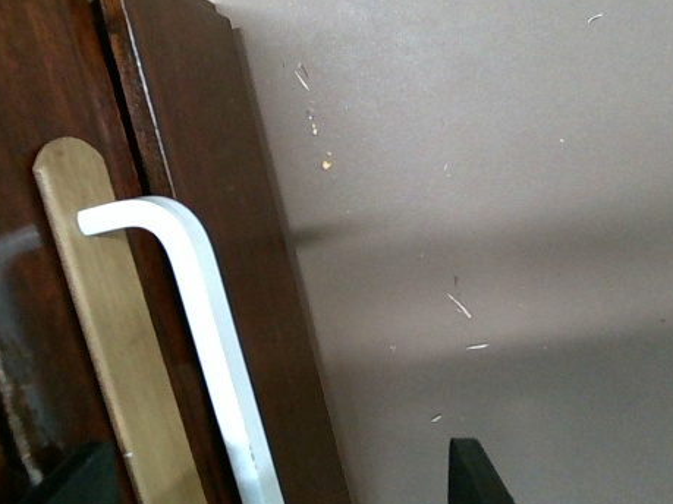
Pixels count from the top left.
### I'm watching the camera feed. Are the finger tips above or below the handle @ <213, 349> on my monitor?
below

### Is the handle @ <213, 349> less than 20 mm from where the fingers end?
no

